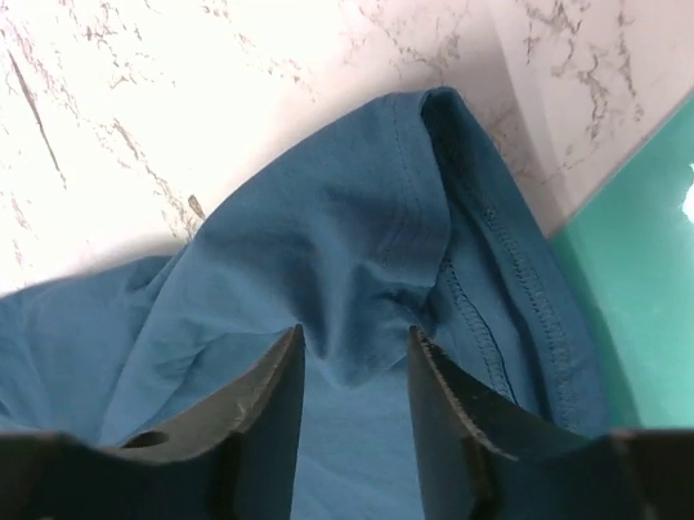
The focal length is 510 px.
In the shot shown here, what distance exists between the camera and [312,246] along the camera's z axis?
19.9cm

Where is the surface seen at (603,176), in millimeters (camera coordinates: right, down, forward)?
(85, -28, 164)

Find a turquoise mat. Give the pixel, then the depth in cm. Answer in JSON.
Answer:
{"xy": [674, 285], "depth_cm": 16.1}

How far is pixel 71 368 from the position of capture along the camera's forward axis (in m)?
0.374

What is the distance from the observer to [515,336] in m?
0.186

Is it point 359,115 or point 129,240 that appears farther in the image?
point 129,240

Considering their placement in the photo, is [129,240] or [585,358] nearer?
[585,358]

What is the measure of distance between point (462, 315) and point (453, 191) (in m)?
0.048

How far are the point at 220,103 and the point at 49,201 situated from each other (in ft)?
0.584

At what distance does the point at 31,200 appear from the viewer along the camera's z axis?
35.7cm

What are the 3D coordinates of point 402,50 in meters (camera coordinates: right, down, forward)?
(0.021, -0.078, 0.189)

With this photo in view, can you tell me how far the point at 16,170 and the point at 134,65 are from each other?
0.156 metres

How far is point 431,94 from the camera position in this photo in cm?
16.5

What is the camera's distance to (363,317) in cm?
19.3

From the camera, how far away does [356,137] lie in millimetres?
179

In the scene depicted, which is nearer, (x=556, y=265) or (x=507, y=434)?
(x=507, y=434)

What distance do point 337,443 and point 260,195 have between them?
138mm

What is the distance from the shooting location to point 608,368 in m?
0.180
